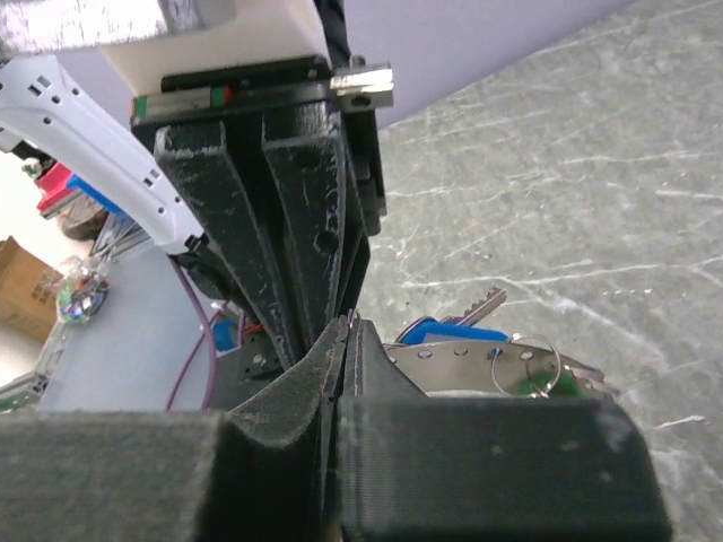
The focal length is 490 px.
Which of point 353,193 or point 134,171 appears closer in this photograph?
point 353,193

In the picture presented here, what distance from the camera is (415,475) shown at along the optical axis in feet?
0.10

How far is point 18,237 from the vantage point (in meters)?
2.67

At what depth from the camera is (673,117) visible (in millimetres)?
451

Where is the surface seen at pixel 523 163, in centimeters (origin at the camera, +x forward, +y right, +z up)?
(52.0, 17.4, 11.6)

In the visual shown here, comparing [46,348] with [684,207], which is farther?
[46,348]

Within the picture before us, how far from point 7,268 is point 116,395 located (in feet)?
7.27

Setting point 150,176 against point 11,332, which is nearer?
point 150,176

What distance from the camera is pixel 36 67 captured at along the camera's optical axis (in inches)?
15.19

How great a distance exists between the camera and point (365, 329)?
0.429 ft

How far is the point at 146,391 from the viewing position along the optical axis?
0.63 meters

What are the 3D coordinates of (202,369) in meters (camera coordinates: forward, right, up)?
(0.591, -0.190, -0.118)

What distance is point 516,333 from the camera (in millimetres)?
404

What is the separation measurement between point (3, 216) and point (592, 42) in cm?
304.8

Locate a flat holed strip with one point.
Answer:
(471, 363)

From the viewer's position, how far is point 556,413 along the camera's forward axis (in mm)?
33

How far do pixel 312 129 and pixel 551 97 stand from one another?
0.51m

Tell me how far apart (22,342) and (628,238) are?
2.97 meters
